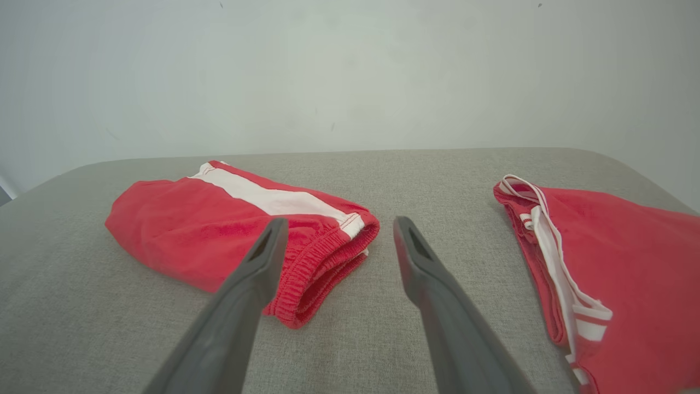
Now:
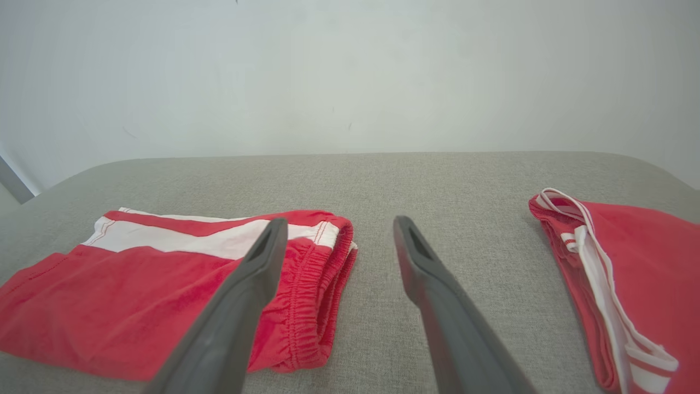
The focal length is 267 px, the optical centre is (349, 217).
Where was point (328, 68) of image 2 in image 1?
[311, 70]
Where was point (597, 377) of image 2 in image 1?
[550, 335]
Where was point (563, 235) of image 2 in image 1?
[521, 215]
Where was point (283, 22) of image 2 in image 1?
[266, 26]
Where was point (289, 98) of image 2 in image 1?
[274, 99]
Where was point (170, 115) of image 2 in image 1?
[154, 115]
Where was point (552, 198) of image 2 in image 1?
[513, 184]
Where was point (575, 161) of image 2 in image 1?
[540, 155]
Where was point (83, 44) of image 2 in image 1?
[66, 45]
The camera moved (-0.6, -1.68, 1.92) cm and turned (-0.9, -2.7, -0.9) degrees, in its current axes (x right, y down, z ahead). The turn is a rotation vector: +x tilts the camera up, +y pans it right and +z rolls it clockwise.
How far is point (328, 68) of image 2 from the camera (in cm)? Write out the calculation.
Same point in image 1: (311, 70)
Lens distortion: small
With the camera's turn undone = (311, 70) rotated by (0.9, 2.7, 0.9) degrees = (326, 65)
Disparity in y = 65 - 68 = -3 px, too small to triangulate
Estimated depth: about 50.1 cm
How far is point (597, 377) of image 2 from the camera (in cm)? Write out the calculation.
Same point in image 1: (550, 335)
Lens distortion: too large to triangulate
Estimated depth: about 15.2 cm
